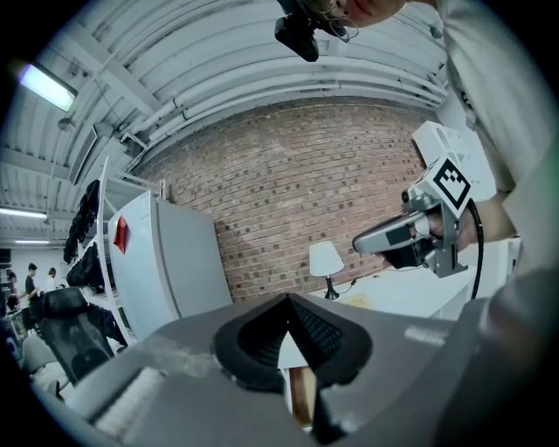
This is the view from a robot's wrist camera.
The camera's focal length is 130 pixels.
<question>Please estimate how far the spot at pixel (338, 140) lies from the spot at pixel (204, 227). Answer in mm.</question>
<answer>1263 mm.</answer>
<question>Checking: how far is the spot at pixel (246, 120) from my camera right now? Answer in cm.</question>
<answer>103.7 cm.</answer>
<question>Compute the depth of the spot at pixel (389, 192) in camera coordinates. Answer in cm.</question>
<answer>91.5 cm.</answer>
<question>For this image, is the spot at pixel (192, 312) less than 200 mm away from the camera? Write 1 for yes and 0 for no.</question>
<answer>0</answer>
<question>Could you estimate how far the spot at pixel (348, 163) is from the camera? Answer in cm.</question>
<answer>95.1 cm.</answer>
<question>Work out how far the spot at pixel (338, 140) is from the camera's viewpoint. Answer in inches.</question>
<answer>38.0 in.</answer>
